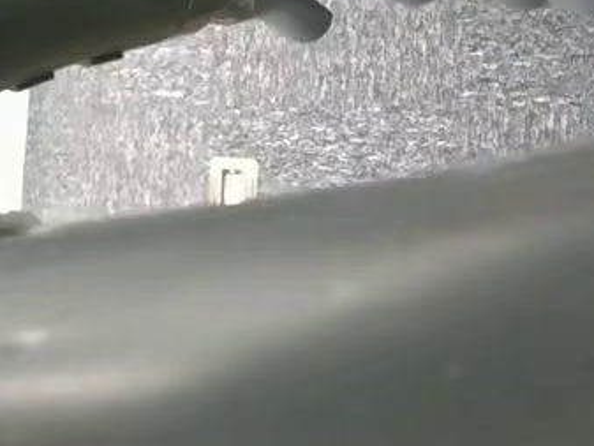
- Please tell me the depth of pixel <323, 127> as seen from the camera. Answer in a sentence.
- I'd say 0.776m.
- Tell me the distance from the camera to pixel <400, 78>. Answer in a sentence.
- It's 0.688m away.
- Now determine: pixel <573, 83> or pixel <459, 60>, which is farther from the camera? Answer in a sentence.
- That's pixel <459, 60>.
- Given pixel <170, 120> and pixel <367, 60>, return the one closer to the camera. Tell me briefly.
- Looks like pixel <367, 60>.
